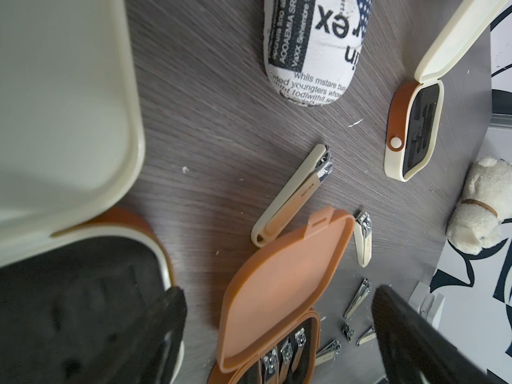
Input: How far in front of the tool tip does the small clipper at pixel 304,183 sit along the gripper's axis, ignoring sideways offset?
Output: Approx. 0.085 m
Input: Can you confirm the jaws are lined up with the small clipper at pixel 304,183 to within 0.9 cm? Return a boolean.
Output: False
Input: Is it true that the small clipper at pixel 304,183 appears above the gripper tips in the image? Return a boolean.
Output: True
